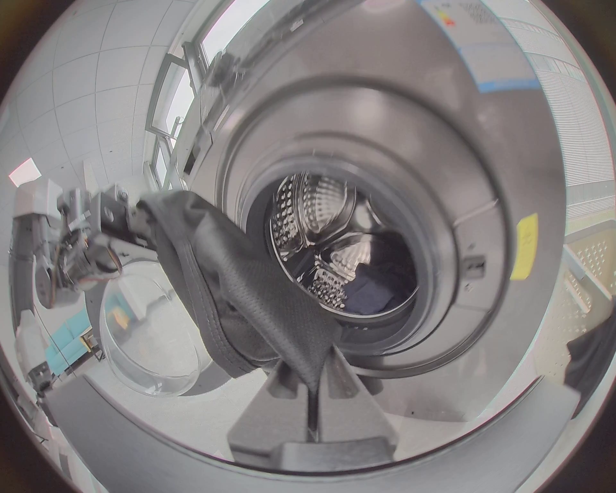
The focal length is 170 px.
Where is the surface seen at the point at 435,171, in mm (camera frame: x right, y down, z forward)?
(97, -57, 103)

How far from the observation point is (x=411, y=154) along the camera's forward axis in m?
0.108

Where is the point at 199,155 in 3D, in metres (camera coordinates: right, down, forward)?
(-0.203, -0.168, 0.251)

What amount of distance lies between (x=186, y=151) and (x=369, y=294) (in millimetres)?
482

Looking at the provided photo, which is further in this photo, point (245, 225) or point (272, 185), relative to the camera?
point (245, 225)

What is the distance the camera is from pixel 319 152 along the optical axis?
0.481ft

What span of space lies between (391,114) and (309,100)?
0.077 m

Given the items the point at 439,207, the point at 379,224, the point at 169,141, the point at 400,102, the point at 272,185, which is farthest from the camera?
the point at 169,141

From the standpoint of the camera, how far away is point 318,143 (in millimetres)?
146

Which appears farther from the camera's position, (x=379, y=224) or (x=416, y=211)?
(x=379, y=224)

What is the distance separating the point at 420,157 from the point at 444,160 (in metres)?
0.018

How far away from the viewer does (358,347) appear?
24.6 cm

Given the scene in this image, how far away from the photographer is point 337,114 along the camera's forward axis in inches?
4.83

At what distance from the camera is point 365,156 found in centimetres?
12.9

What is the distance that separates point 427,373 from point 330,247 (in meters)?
0.440

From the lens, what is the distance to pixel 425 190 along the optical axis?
11.4 cm

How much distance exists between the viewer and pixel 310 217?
1.802 ft

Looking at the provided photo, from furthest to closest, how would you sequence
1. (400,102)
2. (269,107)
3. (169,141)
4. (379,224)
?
(169,141) → (379,224) → (269,107) → (400,102)

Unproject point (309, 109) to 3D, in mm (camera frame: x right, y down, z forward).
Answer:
(1, -130, 131)

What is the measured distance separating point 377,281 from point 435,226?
242 millimetres

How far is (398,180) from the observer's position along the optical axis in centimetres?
12.3

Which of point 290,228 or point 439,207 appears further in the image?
point 290,228

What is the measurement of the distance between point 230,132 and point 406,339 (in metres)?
0.363
